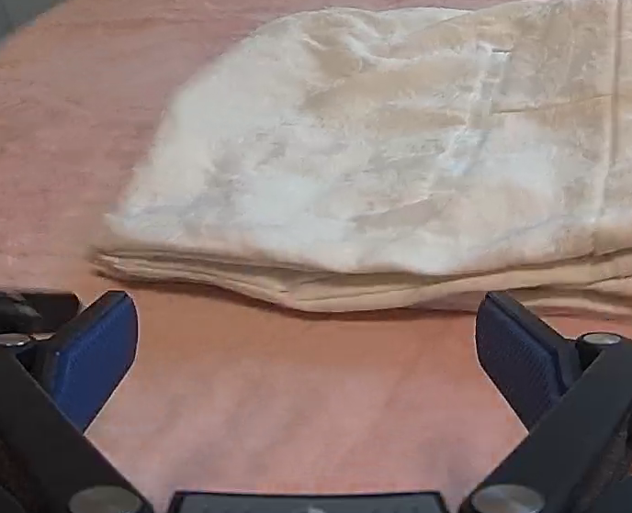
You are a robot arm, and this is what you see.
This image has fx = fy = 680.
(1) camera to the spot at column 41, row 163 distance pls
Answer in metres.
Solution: roughly 0.483 m
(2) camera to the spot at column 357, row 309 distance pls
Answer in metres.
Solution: roughly 0.298 m
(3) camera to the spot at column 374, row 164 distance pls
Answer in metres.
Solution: roughly 0.339 m
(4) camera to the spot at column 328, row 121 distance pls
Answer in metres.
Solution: roughly 0.370 m
